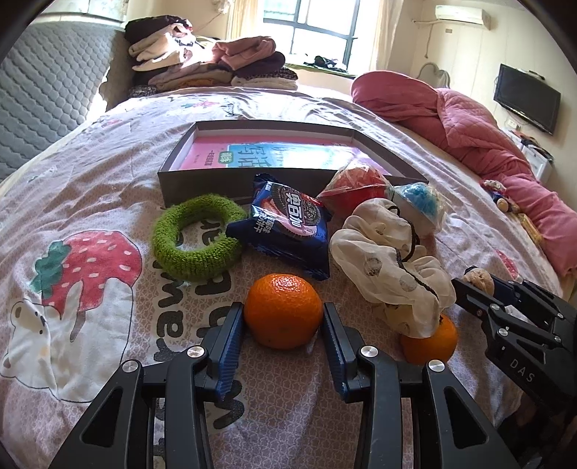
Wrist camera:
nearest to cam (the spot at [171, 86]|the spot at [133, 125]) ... the spot at [133, 125]
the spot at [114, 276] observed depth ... 0.12 m
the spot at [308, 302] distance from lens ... 0.10 m
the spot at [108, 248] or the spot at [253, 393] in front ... the spot at [253, 393]
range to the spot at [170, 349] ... 0.10 m
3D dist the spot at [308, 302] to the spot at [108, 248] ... 0.15 m
